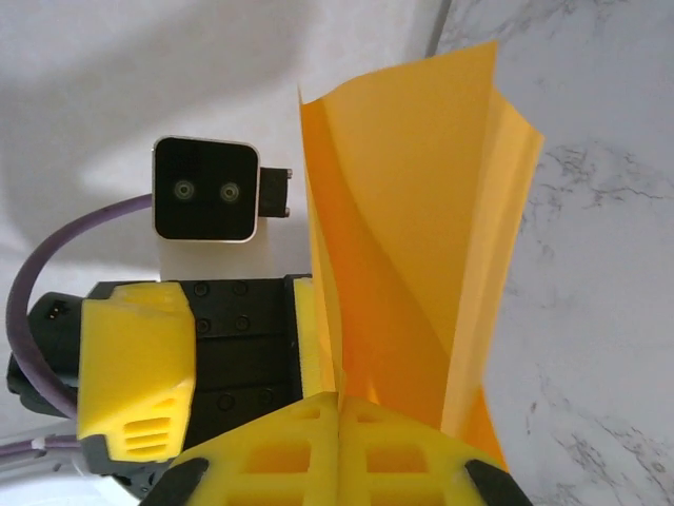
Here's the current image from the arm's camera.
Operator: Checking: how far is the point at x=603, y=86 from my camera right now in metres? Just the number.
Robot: 0.264
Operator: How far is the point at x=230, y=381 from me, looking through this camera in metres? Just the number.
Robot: 0.163
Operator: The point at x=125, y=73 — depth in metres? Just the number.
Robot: 0.539
